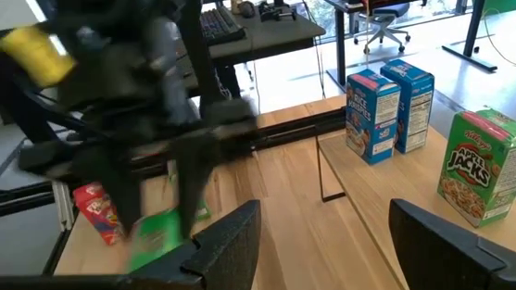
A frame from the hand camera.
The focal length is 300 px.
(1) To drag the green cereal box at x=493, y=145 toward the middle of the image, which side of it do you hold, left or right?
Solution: Left.
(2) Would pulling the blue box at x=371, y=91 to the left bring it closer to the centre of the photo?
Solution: Yes.
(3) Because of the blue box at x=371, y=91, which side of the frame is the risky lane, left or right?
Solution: Right.
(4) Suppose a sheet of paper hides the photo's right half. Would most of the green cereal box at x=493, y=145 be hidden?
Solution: Yes.
